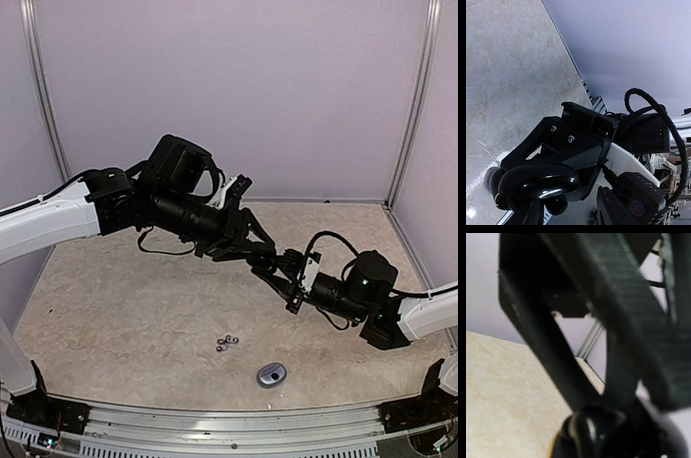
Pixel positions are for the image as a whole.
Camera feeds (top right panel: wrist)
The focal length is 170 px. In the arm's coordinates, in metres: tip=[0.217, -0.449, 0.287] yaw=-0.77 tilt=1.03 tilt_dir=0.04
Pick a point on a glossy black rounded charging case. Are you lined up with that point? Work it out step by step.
Glossy black rounded charging case: at (539, 184)
Spot straight below the gripper: (569, 194)
Error right in the picture ≈ -0.021 m
Error up in the picture ≈ 0.010 m
Picture right, in the arm's axes = (cos(yaw), sin(yaw)) = (cos(-0.77), sin(-0.77)) = (0.718, -0.696)
Picture up, in the arm's axes = (-sin(yaw), cos(yaw)) = (0.696, 0.718)
Move = error right × picture right + error up × picture up = -0.021 × (0.718, -0.696) + 0.010 × (0.696, 0.718) = (-0.008, 0.022) m
Target = tip + move = (0.217, -0.449) + (-0.008, 0.022) = (0.209, -0.427) m
Length of the move = √((-0.008)² + 0.022²) = 0.023 m
Lined up (within 0.02 m)? 0.023 ≥ 0.02, so no
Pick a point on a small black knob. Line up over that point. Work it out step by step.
Small black knob: at (553, 205)
Spot straight below the gripper: (569, 194)
Error right in the picture ≈ -0.006 m
Error up in the picture ≈ -0.008 m
Picture right, in the arm's axes = (cos(yaw), sin(yaw)) = (cos(-0.77), sin(-0.77)) = (0.718, -0.696)
Picture up, in the arm's axes = (-sin(yaw), cos(yaw)) = (0.696, 0.718)
Move = error right × picture right + error up × picture up = -0.006 × (0.718, -0.696) + (-0.008) × (0.696, 0.718) = (-0.010, -0.002) m
Target = tip + move = (0.217, -0.449) + (-0.010, -0.002) = (0.207, -0.451) m
Length of the move = √((-0.010)² + (-0.002)²) = 0.010 m
Already lined up (within 0.02 m)? 0.010 < 0.02, so yes
